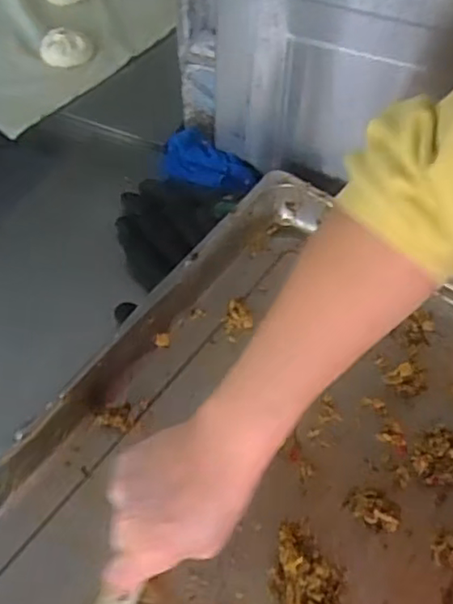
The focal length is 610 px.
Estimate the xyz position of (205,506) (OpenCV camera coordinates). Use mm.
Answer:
(-12, 118, 362)

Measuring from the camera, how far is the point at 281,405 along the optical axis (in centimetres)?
37.1

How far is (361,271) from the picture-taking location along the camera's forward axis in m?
0.355

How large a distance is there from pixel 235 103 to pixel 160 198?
132 mm

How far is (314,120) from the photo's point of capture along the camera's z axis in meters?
0.637

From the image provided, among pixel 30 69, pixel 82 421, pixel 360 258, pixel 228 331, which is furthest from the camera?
pixel 30 69

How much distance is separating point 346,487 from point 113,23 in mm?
854

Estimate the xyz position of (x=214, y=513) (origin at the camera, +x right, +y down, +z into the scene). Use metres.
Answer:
(-0.007, 0.122, 0.363)

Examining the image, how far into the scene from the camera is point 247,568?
0.490 m

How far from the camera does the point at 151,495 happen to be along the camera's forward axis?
36.3 cm

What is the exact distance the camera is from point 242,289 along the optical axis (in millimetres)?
650

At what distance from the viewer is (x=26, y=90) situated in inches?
36.30

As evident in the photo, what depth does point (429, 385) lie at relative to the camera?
568 millimetres

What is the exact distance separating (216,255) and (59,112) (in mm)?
433

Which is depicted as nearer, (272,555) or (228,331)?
(272,555)

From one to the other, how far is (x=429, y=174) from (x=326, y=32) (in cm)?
29.5

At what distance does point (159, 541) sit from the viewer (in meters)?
0.355

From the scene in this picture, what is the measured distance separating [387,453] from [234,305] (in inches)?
7.69

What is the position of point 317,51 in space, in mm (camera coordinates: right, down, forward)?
(84, -232, 556)

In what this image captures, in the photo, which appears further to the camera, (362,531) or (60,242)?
(60,242)

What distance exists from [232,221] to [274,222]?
0.201 feet

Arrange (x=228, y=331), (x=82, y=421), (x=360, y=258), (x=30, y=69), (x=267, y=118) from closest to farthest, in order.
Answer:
(x=360, y=258), (x=82, y=421), (x=228, y=331), (x=267, y=118), (x=30, y=69)
